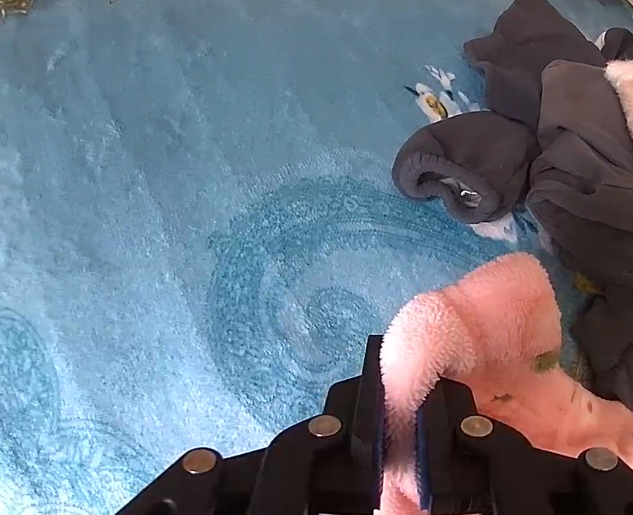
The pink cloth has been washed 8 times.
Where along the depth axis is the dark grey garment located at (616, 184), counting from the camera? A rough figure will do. The scene depth at the dark grey garment located at (616, 184) is 0.23 metres.
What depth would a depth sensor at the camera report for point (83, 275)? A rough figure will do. Point (83, 275) has a depth from the camera of 0.21 metres.
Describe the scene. A black gripper is pinching a fuzzy pink cloth above a soft blue plush surface with swirl and flower designs. Crumpled dark grey clothing lies on the right side.
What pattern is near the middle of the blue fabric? It has a large swirling scroll in a darker teal.
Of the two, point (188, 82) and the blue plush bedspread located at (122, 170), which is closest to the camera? Of the two, point (188, 82) and the blue plush bedspread located at (122, 170), the one nearest the camera is the blue plush bedspread located at (122, 170).
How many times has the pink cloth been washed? The pink cloth has been washed 8 times.
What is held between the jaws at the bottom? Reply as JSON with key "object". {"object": "fuzzy pink cloth"}
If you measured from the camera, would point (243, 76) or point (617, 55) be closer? Of point (243, 76) and point (617, 55), the lower depth value goes to point (243, 76).
